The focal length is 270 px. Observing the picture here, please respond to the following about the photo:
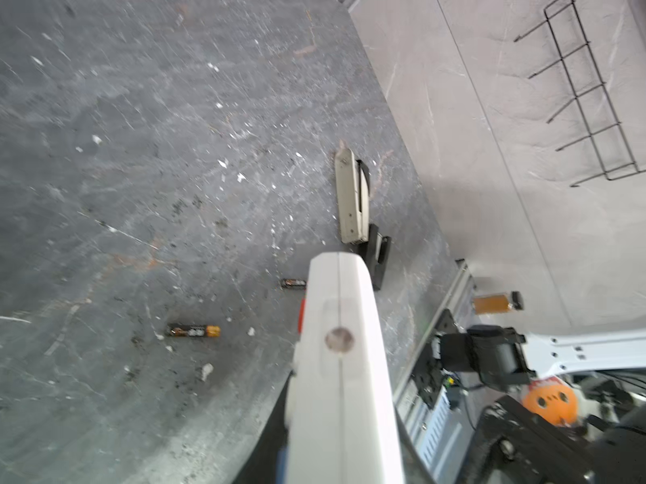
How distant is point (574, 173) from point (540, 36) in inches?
10.59

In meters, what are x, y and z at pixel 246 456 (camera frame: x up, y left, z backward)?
(-0.186, 0.070, -0.265)

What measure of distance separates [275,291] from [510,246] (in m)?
0.63

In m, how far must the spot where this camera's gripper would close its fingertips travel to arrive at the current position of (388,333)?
0.38

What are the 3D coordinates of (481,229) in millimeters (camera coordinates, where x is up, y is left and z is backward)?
(33, -419, -694)

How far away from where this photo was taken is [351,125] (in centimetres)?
53.6

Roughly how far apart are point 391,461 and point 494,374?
1.543 ft

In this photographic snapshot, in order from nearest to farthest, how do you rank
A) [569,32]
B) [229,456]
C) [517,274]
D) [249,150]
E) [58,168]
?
[58,168] → [229,456] → [249,150] → [569,32] → [517,274]

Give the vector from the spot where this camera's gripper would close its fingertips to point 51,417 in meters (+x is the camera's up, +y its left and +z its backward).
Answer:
(-0.062, 0.183, -0.097)

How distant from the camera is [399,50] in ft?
2.21

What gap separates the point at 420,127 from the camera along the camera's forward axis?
2.314 feet

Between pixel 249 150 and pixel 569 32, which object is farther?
pixel 569 32

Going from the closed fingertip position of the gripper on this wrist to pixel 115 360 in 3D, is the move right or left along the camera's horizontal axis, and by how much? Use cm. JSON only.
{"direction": "left", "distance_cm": 16.2}

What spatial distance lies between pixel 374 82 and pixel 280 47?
0.30m

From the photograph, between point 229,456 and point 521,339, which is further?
point 521,339

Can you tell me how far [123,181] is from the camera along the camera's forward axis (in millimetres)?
251

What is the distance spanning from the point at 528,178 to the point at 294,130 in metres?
0.55

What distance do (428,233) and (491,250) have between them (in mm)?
201

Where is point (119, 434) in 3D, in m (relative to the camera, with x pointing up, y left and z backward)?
(-0.132, 0.149, -0.213)

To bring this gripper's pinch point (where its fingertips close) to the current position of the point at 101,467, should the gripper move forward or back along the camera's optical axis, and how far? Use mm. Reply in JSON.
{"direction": "forward", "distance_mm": 107}

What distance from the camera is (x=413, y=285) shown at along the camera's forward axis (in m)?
0.54

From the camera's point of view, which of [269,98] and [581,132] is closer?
[269,98]

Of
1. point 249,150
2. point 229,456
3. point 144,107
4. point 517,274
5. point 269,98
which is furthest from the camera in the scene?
point 517,274

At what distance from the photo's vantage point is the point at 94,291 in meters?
0.22

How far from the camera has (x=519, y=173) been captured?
1.974 feet

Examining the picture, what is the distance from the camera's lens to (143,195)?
0.852 feet

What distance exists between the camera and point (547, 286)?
0.65 meters
